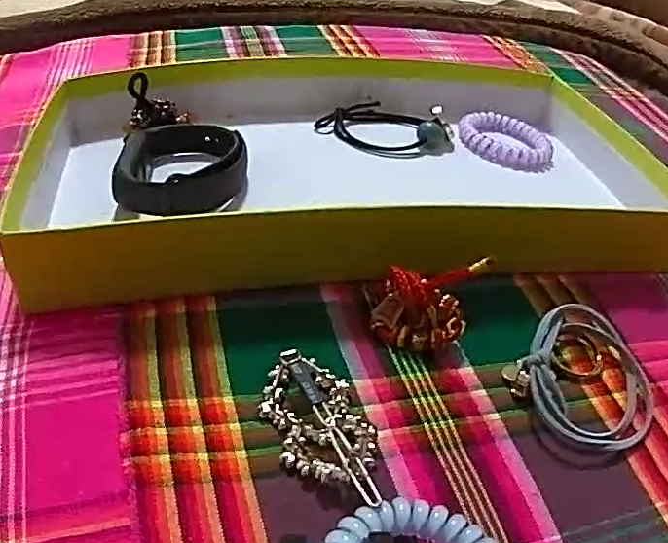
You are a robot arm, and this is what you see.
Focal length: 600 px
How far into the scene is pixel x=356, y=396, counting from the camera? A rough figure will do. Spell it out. Seventeen centimetres.
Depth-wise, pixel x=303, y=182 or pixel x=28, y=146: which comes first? Pixel x=28, y=146.
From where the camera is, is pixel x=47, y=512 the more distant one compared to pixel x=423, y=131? No.
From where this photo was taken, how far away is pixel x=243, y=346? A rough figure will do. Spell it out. Eighteen centimetres.
